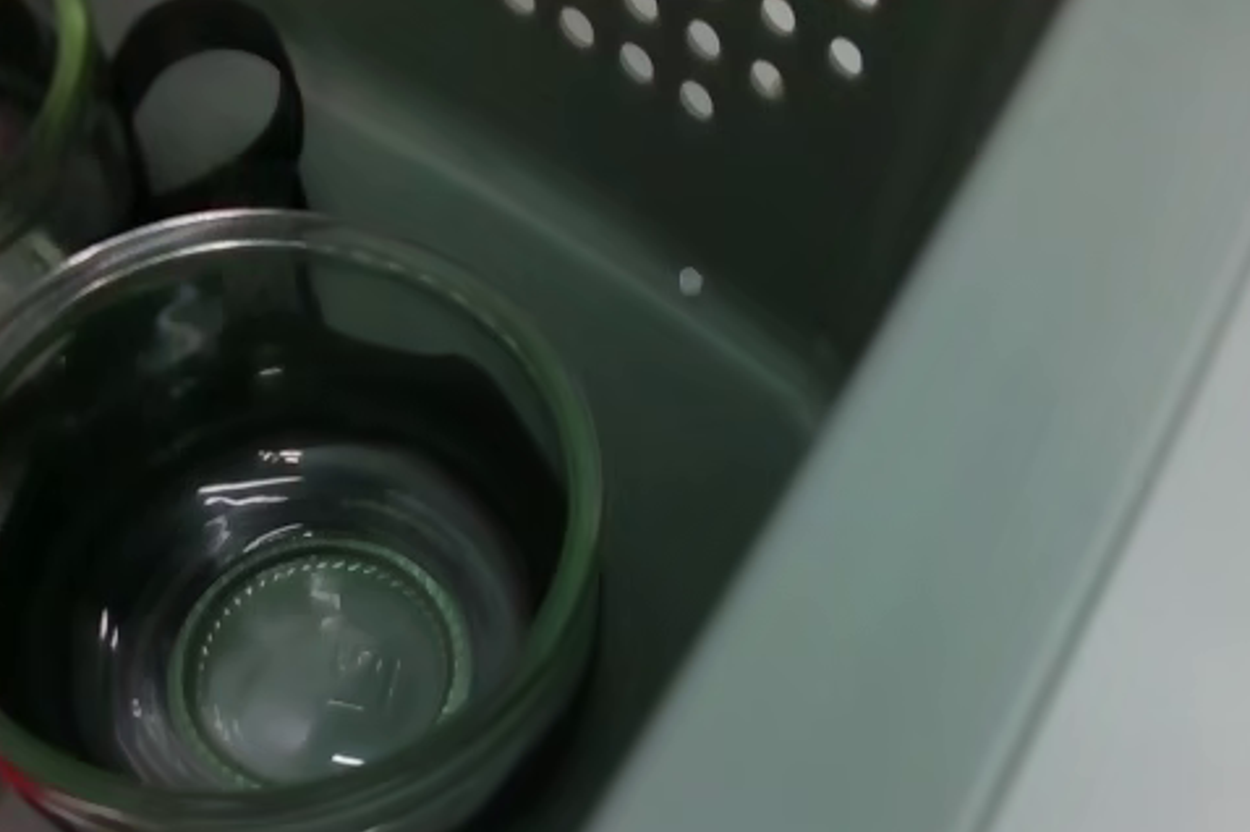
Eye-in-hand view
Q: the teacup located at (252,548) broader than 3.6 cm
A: Yes.
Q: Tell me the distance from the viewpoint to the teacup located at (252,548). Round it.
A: 21 cm.
